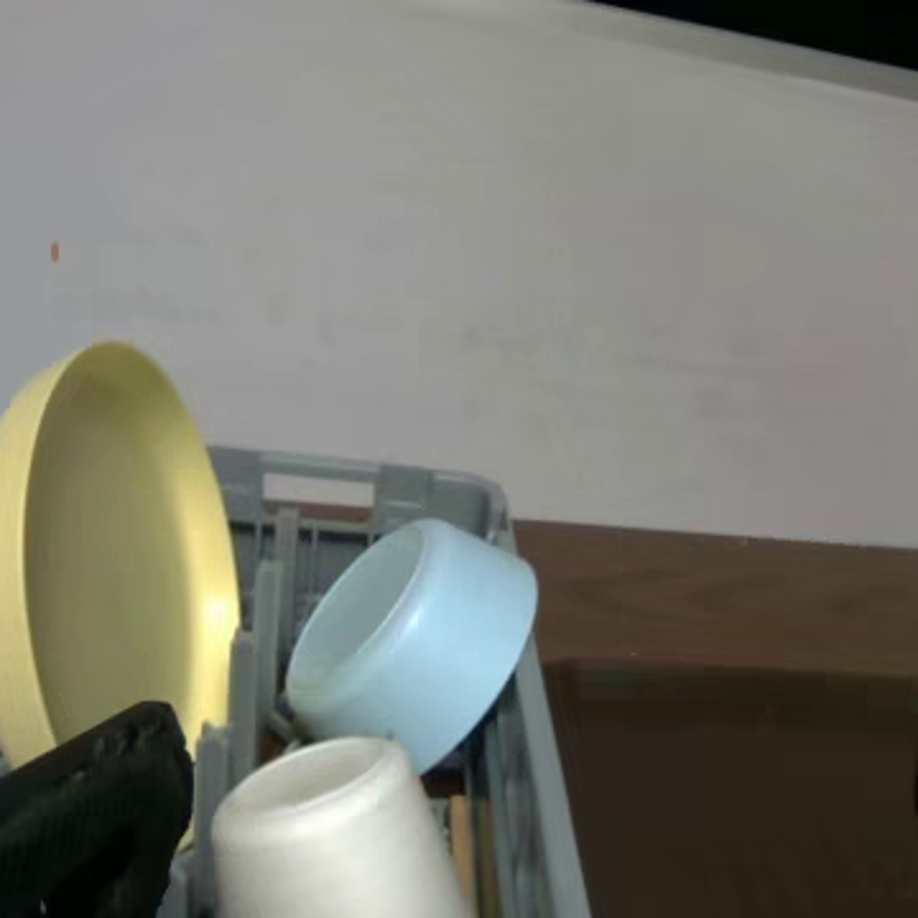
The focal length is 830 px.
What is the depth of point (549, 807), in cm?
25.8
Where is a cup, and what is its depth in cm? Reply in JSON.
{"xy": [327, 840], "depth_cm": 21.4}
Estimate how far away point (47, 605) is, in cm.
28.1
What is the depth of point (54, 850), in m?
0.07
